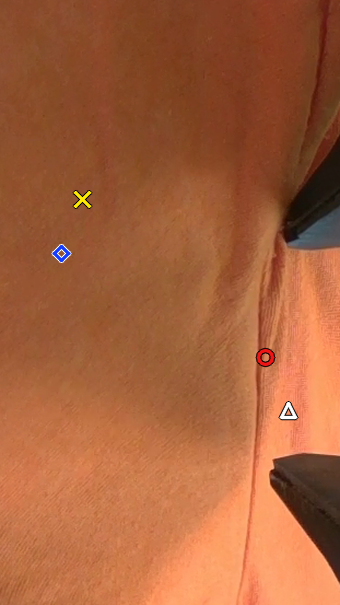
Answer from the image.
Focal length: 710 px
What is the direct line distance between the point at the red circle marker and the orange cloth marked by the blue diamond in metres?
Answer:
0.059 m
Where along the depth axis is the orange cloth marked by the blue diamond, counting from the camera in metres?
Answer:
0.109 m
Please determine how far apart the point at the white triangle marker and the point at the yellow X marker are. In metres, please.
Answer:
0.080 m
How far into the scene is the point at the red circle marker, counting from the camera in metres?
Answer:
0.151 m
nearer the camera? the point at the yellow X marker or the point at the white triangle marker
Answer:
the point at the yellow X marker
